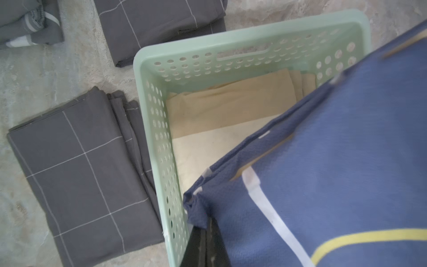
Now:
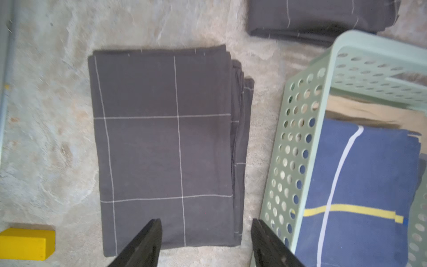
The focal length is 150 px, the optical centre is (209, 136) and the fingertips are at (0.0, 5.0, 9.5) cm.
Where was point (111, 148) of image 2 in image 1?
[45, 194]
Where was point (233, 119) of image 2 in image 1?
[126, 139]
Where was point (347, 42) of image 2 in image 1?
[143, 57]
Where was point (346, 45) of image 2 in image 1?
[144, 59]
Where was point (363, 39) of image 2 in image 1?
[156, 50]
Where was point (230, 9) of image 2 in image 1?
[99, 54]
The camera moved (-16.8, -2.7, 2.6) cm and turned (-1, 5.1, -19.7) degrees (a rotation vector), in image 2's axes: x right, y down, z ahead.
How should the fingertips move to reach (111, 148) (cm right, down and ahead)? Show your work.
In image 1: (45, 194)
Lens distortion: small
Without the rotation = (45, 194) rotated by (1, -5.1, 19.7) degrees = (2, 130)
Disparity in x = 2 - 111 = -109 px
Pixels from centre = 2 - 209 = -207 px
Depth = (focal length * move right - pixels from centre * move ahead) / disparity = (150 * (-16.8) - (-207) * 2.6) / (-109) = (-2520 - (-538.2)) / (-109) = -1981.8 / (-109) = 18.2 cm
Right of the camera: about -12.0 cm
Down from the camera: about 1.3 cm
From the fingertips = (right, down, depth) - fingertips = (-12.0, 1.3, 18.2) - (0.0, 5.0, 9.5) = (-12.0, -3.7, 8.7) cm
Between the fingers? no
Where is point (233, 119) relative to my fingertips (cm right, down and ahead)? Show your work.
In image 1: (126, 139)
Lens distortion: small
Without the rotation = (126, 139) rotated by (1, -5.1, 19.7) degrees = (112, 104)
Disparity in x = 112 - 233 = -121 px
Pixels from centre = 112 - 209 = -97 px
Depth = (focal length * move right - pixels from centre * move ahead) / disparity = (150 * (-16.8) - (-97) * 2.6) / (-121) = (-2520 - (-252.2)) / (-121) = -2267.8 / (-121) = 18.7 cm
Right of the camera = (x - centre x) * depth / focal length = (233 - 209) * 18.7 / 150 = 3.0 cm
Down from the camera = (y - centre y) * depth / focal length = (119 - 136) * 18.7 / 150 = -2.1 cm
From the fingertips = (right, down, depth) - fingertips = (3.0, -2.1, 18.7) - (0.0, 5.0, 9.5) = (3.0, -7.1, 9.2) cm
Between the fingers? no
